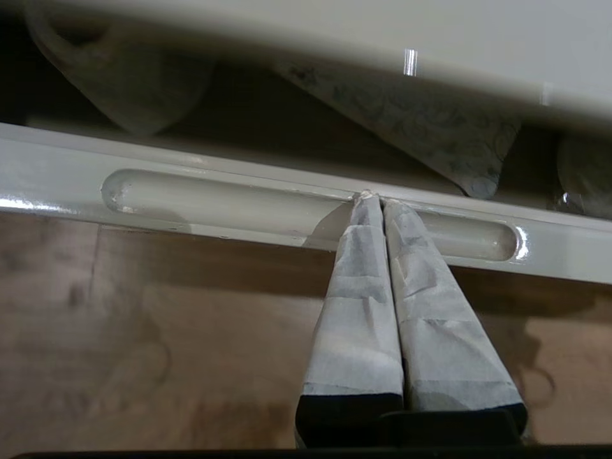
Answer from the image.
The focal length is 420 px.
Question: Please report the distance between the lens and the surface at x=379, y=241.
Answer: 116 mm

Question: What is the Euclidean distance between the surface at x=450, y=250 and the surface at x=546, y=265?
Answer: 41 mm

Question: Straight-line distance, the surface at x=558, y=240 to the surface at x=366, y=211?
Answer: 95 mm

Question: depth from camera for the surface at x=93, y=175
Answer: 161 mm

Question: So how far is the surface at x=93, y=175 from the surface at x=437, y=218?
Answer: 133 mm

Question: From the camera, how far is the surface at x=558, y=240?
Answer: 166 mm

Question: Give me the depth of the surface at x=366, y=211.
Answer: 131 mm

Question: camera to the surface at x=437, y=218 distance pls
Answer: 167 mm

